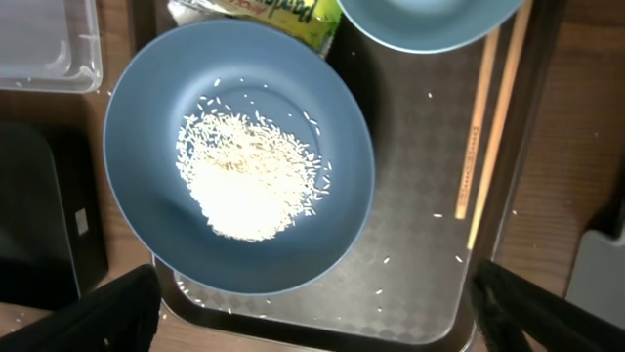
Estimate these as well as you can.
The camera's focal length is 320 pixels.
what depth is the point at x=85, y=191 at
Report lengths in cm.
approx. 29.7 cm

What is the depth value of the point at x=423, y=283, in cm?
approx. 27.6 cm

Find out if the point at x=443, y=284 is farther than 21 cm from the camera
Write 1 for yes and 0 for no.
1

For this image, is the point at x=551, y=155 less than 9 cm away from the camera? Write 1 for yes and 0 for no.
0

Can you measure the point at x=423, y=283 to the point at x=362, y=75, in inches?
approx. 7.2 in

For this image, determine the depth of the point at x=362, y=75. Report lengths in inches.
approx. 9.3 in

